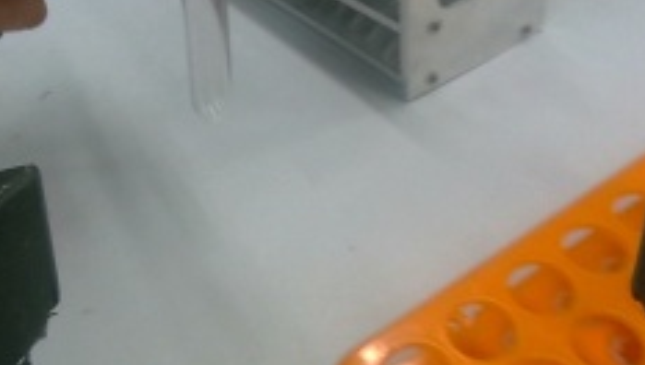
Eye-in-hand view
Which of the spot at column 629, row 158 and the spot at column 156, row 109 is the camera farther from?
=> the spot at column 156, row 109
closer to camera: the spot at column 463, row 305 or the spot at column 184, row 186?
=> the spot at column 463, row 305
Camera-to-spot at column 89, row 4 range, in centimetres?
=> 44.7 cm
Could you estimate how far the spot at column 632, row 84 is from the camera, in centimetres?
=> 31.1 cm
